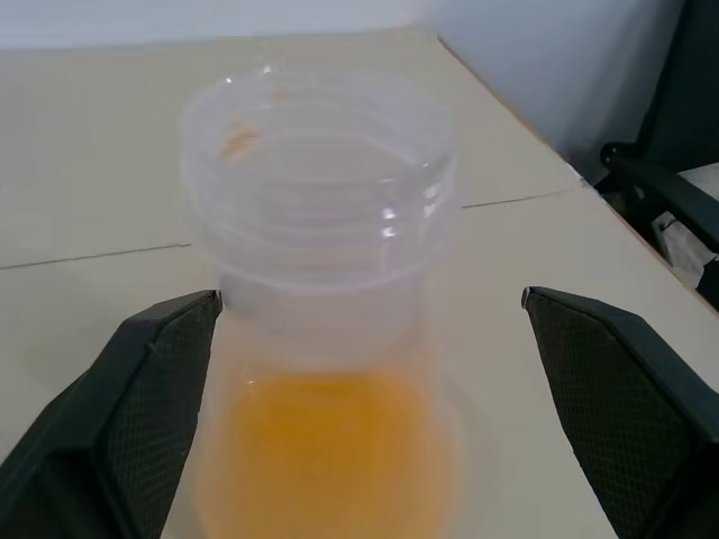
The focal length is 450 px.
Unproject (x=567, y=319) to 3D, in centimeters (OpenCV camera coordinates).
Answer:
(4.1, 1.0, 8.3)

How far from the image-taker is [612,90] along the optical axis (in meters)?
0.814

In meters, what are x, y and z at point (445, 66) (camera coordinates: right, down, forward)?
(0.106, -0.234, 0.509)

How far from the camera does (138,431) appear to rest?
0.063 metres

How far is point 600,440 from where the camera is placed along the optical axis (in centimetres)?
7.3

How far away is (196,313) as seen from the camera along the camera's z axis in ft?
0.287

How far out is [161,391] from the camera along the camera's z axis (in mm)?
69

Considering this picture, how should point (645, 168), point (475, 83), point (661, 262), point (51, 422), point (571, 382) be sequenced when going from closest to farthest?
point (51, 422) < point (571, 382) < point (661, 262) < point (475, 83) < point (645, 168)

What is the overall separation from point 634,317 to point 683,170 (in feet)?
3.108

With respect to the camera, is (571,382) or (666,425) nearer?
(666,425)

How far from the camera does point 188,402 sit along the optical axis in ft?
0.267

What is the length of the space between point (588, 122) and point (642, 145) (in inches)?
4.08

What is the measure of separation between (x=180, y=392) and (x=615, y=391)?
2.83 inches

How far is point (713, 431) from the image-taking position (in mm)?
55

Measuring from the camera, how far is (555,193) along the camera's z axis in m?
0.326

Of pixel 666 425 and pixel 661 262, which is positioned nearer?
pixel 666 425

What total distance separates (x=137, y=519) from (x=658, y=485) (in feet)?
0.240

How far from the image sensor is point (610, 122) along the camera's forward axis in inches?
33.29

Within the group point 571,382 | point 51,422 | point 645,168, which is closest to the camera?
point 51,422

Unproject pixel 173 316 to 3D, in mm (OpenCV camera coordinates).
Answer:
(-32, 8, 79)

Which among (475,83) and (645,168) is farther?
(645,168)

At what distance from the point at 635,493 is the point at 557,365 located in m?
0.027
